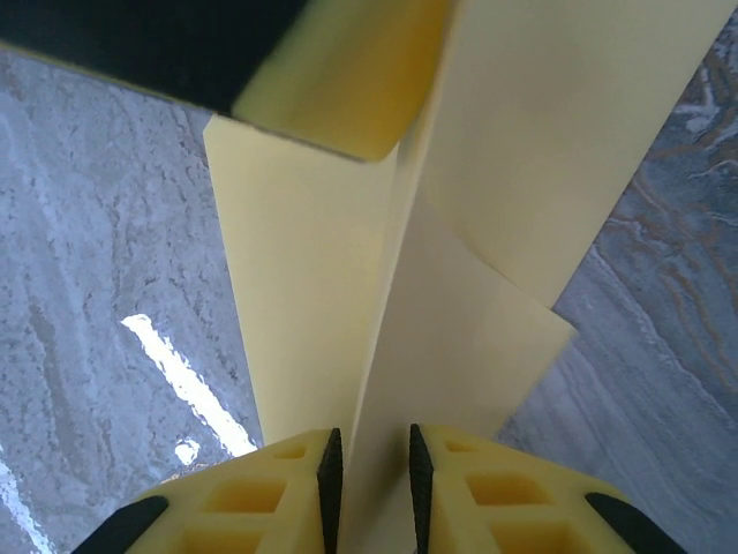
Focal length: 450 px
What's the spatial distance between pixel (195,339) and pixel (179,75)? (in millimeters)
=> around 85 millimeters
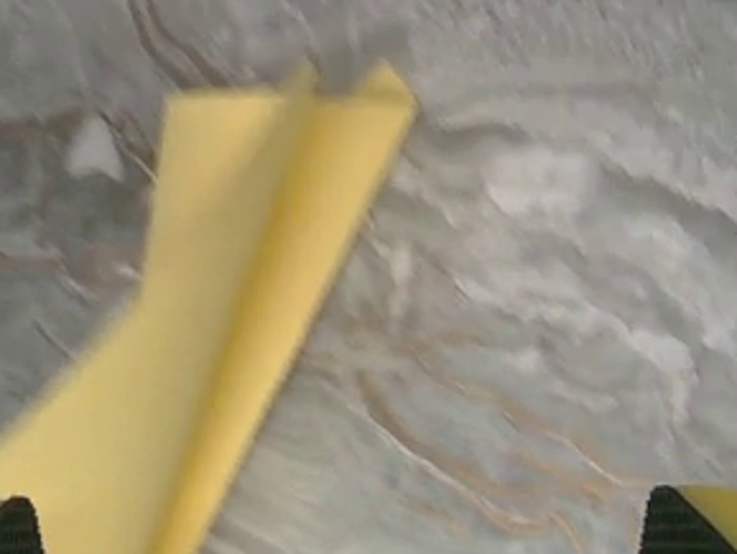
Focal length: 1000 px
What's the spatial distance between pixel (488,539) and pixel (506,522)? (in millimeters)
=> around 6 millimeters
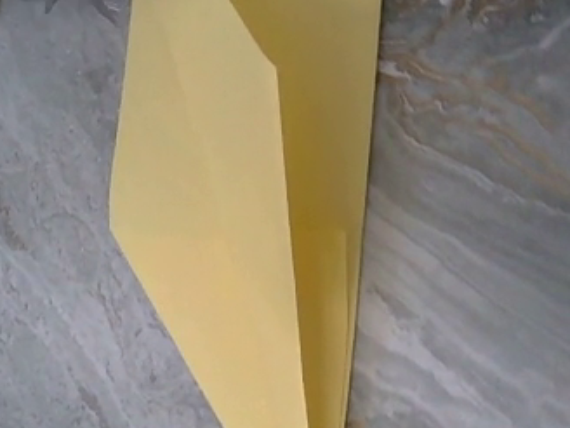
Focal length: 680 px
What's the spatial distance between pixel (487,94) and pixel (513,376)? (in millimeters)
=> around 65 millimeters
